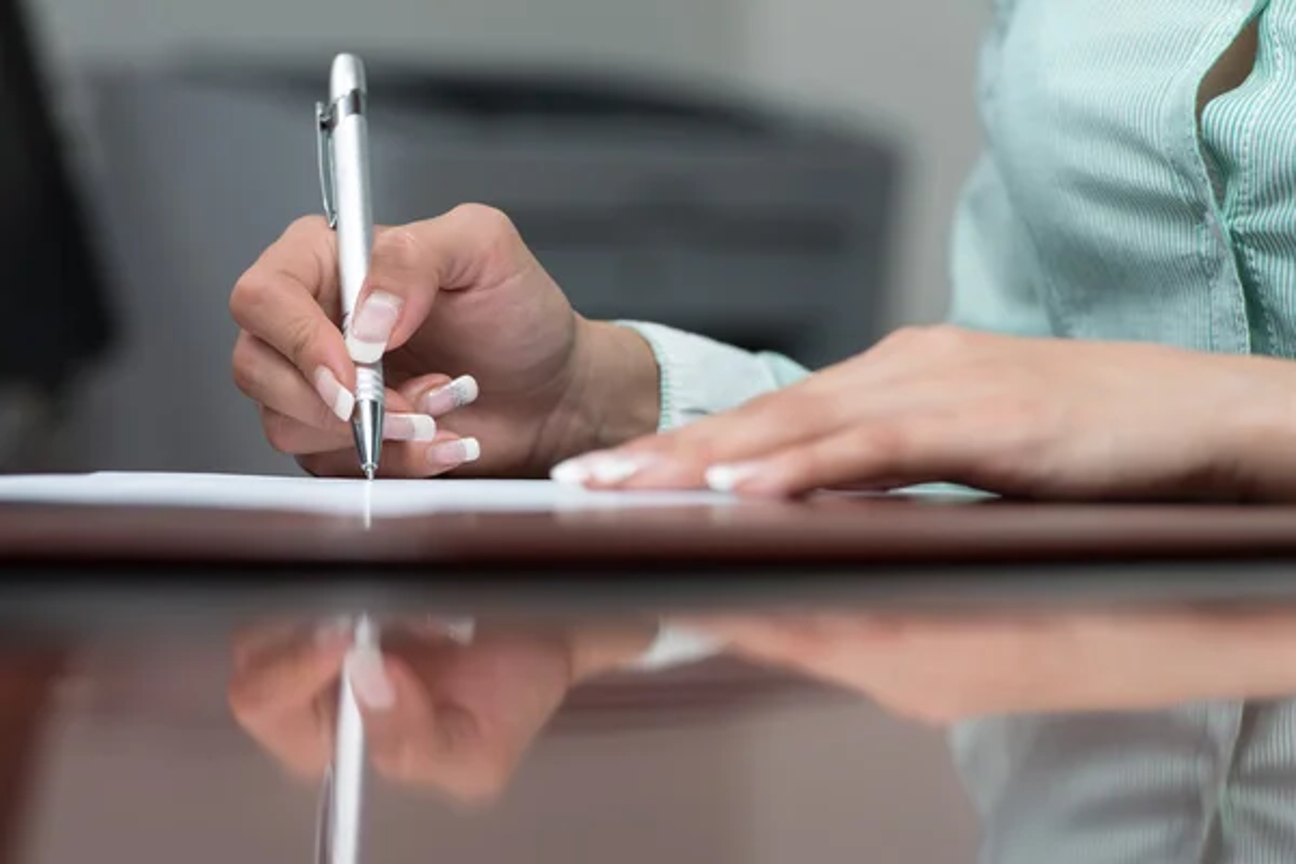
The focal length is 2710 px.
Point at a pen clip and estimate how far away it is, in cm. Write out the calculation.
Pixel: (327, 143)
Endpoints: (329, 225), (340, 96)
Size in pixels = √((340 − 329)² + (225 − 96)²) = 129 px
Physical size ≈ 4.2 cm
Depth = focal length × physical size / size in pixels = 2710 × 4.2 / 129 = 88.2 cm
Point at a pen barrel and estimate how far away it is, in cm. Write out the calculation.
Pixel: (353, 208)
Endpoints: (348, 329), (351, 115)
Size in pixels = √((351 − 348)² + (329 − 115)²) = 214 px
Physical size ≈ 6.8 cm
Depth = focal length × physical size / size in pixels = 2710 × 6.8 / 214 = 86.1 cm
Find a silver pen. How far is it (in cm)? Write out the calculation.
Pixel: (351, 227)
Endpoints: (342, 55), (372, 478)
Size in pixels = √((372 − 342)² + (478 − 55)²) = 424 px
Physical size ≈ 13.6 cm
Depth = focal length × physical size / size in pixels = 2710 × 13.6 / 424 = 86.9 cm
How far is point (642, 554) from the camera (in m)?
0.611
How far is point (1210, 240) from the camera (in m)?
1.015
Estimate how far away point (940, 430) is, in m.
0.762
